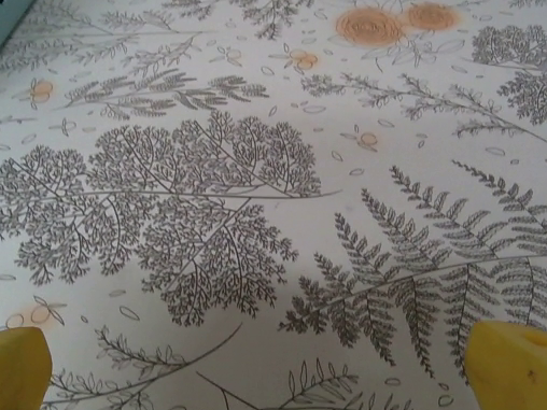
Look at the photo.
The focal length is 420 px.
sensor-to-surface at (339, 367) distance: 14.6 cm
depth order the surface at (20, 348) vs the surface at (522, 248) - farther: the surface at (522, 248)
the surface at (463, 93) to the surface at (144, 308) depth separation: 6.5 cm
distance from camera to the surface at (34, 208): 17.8 cm
